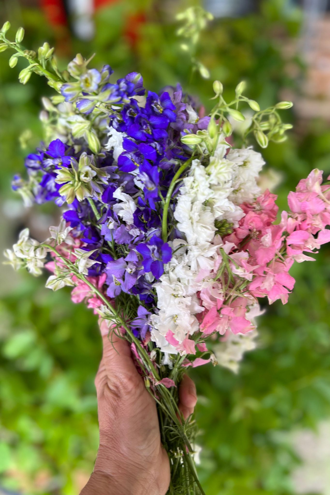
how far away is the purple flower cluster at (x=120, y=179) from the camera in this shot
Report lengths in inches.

About 17.6 in

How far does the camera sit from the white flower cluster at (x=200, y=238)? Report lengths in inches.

About 16.3 in

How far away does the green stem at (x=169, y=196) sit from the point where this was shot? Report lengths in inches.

About 16.0 in

